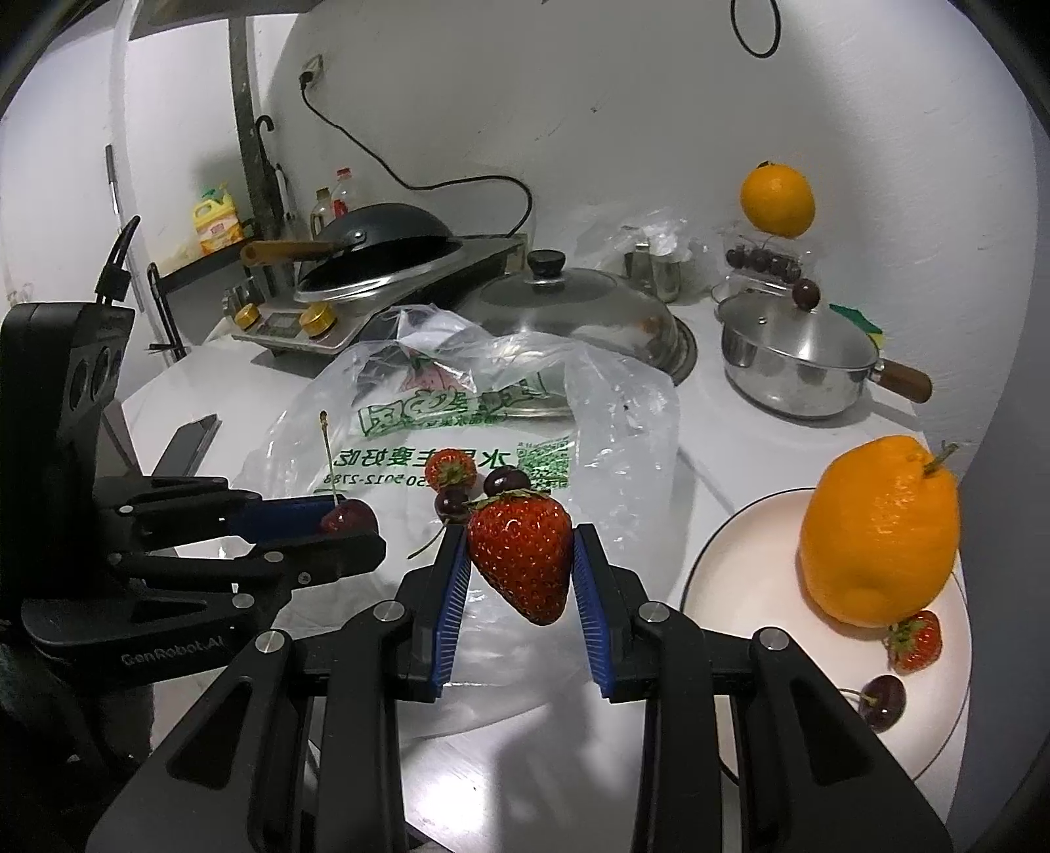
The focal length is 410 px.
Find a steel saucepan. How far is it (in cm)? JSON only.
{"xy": [800, 359], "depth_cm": 25.5}
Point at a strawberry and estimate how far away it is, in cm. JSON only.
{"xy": [519, 531], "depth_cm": 10.6}
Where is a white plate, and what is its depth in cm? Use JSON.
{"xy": [745, 584], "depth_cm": 17.9}
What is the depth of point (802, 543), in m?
0.16
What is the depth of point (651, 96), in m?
0.43
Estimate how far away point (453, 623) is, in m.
0.08
